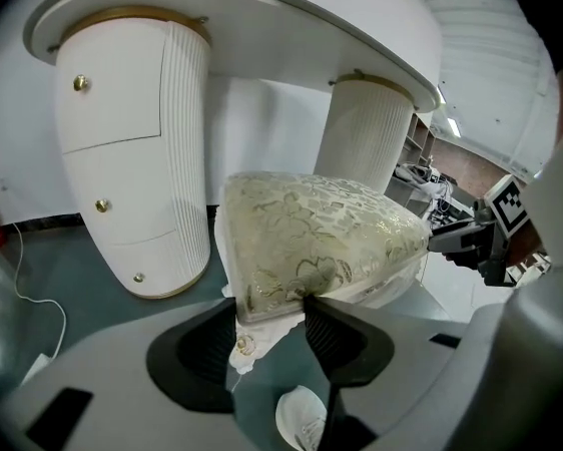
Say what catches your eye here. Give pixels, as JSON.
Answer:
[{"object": "dressing table", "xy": [250, 26]}]

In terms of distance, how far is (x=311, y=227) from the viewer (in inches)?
4.84

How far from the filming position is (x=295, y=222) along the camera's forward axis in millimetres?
124

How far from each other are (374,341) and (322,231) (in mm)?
86

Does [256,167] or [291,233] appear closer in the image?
[291,233]

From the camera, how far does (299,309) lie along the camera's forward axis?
0.09m

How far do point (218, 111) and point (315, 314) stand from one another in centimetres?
71.6

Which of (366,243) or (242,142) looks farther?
(242,142)

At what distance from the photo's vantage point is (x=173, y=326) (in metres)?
0.05

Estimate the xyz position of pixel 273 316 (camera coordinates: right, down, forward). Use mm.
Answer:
(-4, 56, 86)

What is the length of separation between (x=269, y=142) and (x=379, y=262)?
2.266 ft

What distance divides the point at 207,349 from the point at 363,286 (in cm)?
11.7

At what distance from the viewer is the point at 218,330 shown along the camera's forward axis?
0.228ft

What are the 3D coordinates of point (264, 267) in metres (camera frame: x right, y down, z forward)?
(-0.011, 0.027, 0.097)

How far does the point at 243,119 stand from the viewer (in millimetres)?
551

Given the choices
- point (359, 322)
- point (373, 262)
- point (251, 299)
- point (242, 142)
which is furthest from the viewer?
point (242, 142)

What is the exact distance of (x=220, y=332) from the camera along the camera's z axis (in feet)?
0.23

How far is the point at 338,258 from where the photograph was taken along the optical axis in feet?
0.35
